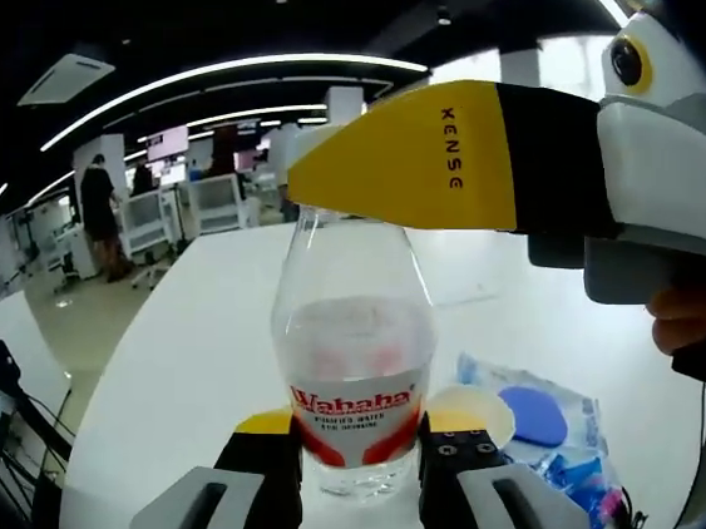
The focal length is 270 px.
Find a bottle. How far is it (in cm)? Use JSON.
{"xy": [353, 326], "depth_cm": 7.0}
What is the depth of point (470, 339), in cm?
36.8
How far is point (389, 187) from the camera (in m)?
0.046
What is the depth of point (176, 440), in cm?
21.5
